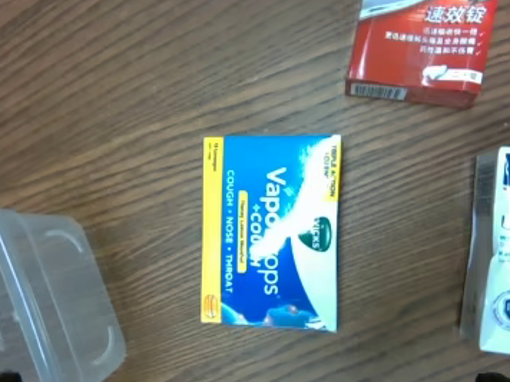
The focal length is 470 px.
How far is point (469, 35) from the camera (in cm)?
24.1
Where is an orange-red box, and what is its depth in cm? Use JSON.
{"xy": [424, 29], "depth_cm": 24.8}
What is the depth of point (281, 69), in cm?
29.4
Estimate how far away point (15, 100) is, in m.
0.333
